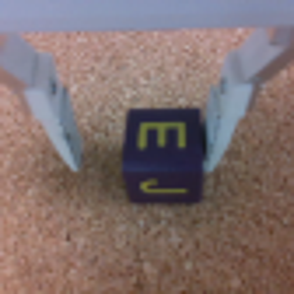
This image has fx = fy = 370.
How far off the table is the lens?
6.7 inches.
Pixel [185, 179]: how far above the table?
1.0 inches.
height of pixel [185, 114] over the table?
1.1 inches.
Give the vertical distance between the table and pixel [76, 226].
0.0 inches.
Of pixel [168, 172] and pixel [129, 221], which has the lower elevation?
Pixel [129, 221].
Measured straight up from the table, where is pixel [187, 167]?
1.3 inches.
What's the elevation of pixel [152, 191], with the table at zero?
0.6 inches.
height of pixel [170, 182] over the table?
0.9 inches.
